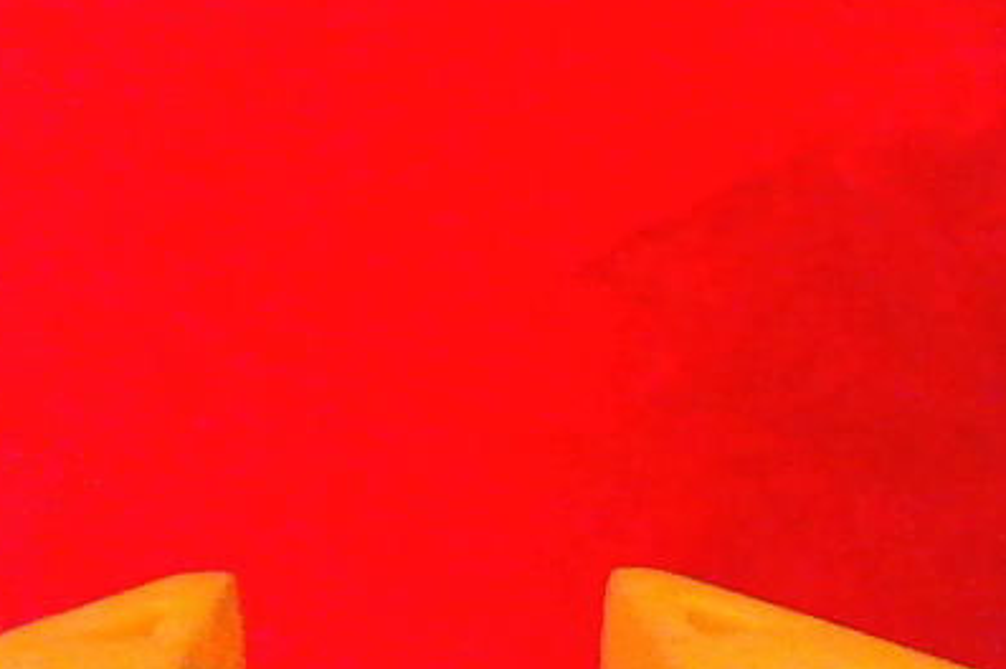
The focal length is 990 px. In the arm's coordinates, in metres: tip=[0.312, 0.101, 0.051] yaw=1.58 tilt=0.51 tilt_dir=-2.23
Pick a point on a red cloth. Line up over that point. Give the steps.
Red cloth: pixel (416, 138)
Where the gripper would land: (521, 499)
Gap right in the image: about -0.015 m
Gap up in the image: about 0.043 m
Image right, in the arm's axes = (cos(yaw), sin(yaw)) = (cos(1.58), sin(1.58)) = (-0.009, 1.000)
Image up, in the arm's axes = (-sin(yaw), cos(yaw)) = (-1.000, -0.009)
Move = gap right * image right + gap up * image up = -0.015 * (-0.009, 1.000) + 0.043 * (-1.000, -0.009) = (-0.043, -0.015) m
Target = tip + move = (0.312, 0.101) + (-0.043, -0.015) = (0.269, 0.086) m
Length of the move = sqrt((-0.043)^2 + (-0.015)^2) = 0.046 m
Lined up already (within 0.02 m)? 0.046 >= 0.02, so no
